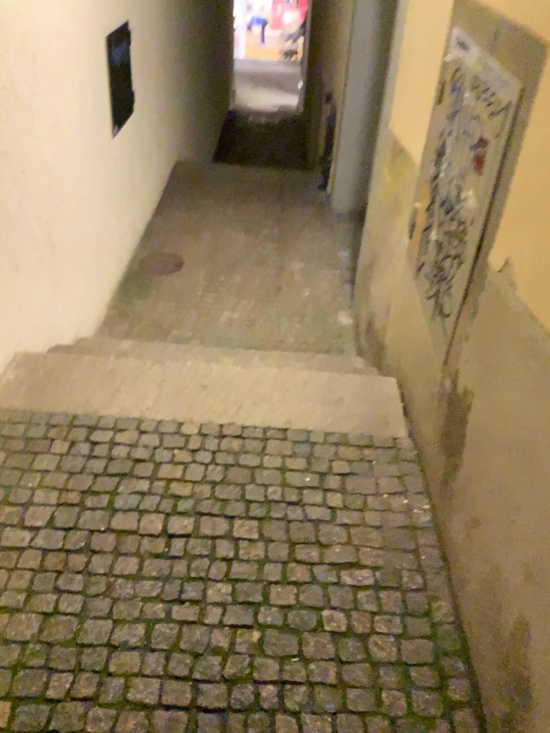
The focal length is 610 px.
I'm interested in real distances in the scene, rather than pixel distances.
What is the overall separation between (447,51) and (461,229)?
2.02 ft

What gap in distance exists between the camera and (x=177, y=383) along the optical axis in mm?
2164

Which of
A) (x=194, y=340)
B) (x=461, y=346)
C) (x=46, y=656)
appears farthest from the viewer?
(x=194, y=340)

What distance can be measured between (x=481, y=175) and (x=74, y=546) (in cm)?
133

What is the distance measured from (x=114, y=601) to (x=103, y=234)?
7.59ft

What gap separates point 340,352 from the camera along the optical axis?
3.24 m

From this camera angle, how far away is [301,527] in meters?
1.63

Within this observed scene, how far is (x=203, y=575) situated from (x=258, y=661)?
25cm

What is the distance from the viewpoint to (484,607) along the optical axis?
1263 millimetres

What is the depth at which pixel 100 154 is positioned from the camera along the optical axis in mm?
3121

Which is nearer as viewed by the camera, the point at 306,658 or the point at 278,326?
the point at 306,658

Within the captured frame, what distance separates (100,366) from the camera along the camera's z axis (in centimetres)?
229

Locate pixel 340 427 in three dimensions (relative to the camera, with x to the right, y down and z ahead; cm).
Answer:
(22, 22, 199)

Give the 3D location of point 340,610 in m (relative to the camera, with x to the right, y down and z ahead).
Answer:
(0.15, 0.58, 1.41)

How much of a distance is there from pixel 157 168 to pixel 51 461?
341 centimetres

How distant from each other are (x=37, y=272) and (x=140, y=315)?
3.59ft

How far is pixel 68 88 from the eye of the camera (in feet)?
8.44

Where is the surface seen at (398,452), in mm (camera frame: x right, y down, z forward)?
(385, 290, 1892)

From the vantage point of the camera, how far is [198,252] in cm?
420

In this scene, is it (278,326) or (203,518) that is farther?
(278,326)

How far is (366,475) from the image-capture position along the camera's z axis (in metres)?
1.80

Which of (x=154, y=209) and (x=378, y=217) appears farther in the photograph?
(x=154, y=209)

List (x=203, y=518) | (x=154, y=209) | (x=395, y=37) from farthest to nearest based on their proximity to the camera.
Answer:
(x=154, y=209), (x=395, y=37), (x=203, y=518)
